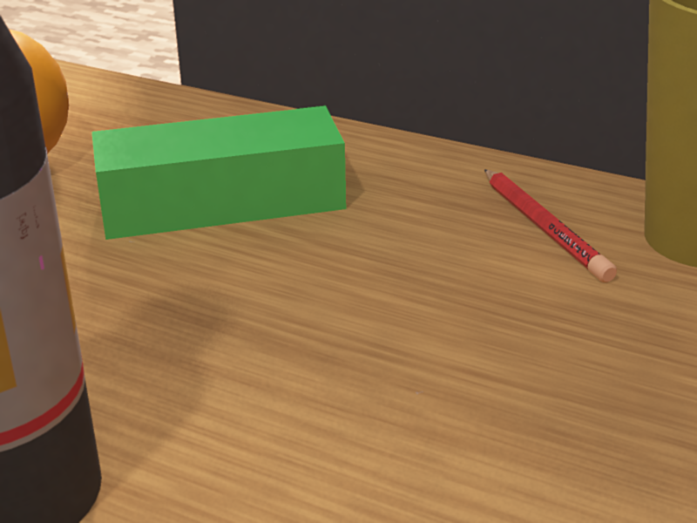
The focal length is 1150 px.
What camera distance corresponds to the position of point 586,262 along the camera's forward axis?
18.32 inches

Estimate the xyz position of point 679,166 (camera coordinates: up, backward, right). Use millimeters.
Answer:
(37, -449, 129)

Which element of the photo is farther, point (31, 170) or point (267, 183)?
point (267, 183)

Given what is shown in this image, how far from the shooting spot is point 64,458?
338mm

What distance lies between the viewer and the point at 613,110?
2.310ft

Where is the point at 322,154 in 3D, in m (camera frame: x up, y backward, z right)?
(0.046, -0.499, -0.011)

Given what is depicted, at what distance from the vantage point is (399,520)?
0.351 meters

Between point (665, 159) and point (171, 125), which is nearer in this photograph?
point (665, 159)

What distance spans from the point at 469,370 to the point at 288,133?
151 millimetres

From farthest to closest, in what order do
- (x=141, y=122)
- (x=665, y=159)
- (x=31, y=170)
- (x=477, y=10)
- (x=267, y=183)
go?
1. (x=477, y=10)
2. (x=141, y=122)
3. (x=267, y=183)
4. (x=665, y=159)
5. (x=31, y=170)

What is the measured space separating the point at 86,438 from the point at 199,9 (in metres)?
0.520

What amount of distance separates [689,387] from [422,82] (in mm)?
395

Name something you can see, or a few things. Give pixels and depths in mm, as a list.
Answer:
- pencil (552, 227): 486 mm
- block (219, 171): 492 mm

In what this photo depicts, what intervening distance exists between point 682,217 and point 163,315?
20.9 centimetres

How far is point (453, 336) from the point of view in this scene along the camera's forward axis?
0.432 m

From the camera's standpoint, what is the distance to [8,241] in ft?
0.965

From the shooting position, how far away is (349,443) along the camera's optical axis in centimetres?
38.2

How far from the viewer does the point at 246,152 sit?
0.493m
